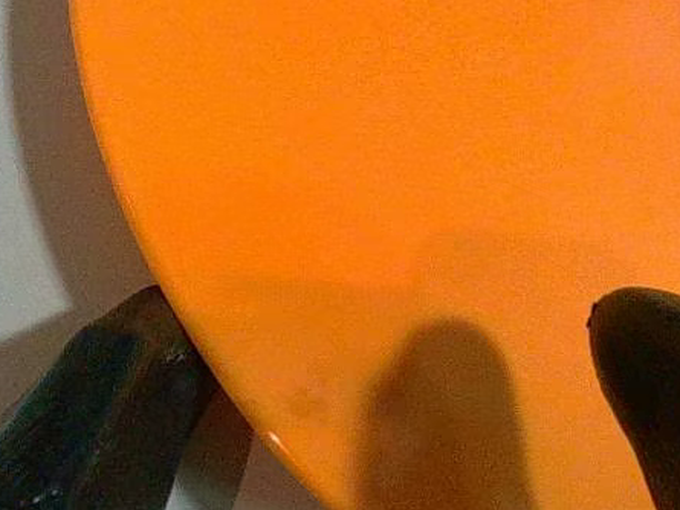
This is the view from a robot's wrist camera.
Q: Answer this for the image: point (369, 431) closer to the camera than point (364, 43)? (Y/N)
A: Y
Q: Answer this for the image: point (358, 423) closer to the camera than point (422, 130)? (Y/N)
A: Y
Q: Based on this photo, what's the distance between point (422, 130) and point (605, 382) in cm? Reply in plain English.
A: Around 5.7 cm.
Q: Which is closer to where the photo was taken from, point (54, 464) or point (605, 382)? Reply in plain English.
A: Point (54, 464) is closer.
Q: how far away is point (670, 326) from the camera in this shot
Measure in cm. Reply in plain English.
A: Maybe 8.3 cm.
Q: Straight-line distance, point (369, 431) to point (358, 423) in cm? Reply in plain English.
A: approx 0.2 cm
